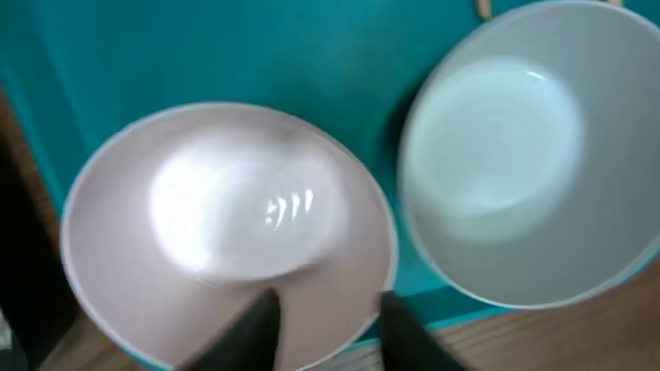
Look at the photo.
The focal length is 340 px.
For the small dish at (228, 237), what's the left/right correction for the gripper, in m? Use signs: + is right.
-0.048
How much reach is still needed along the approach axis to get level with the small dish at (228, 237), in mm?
61
